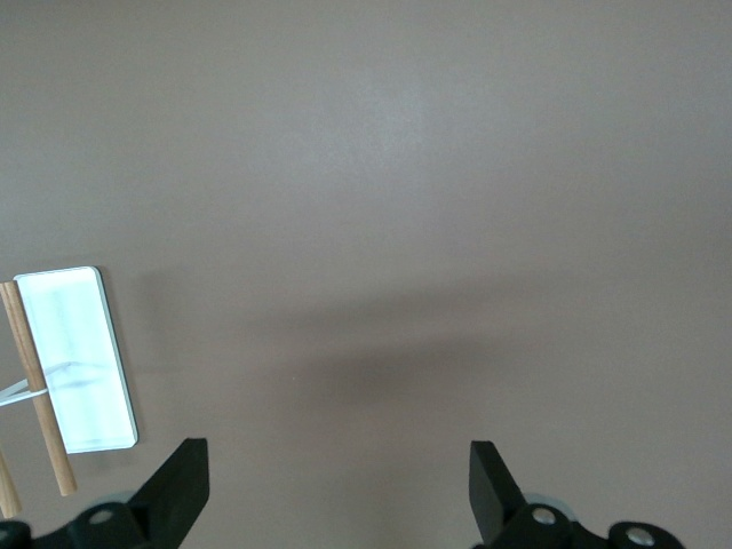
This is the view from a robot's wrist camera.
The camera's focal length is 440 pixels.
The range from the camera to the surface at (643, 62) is 469mm.
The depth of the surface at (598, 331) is 523mm.
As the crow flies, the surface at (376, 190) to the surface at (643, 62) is 315mm.
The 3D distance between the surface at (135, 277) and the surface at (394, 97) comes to 375mm.
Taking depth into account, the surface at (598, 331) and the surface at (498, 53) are 337mm apart.
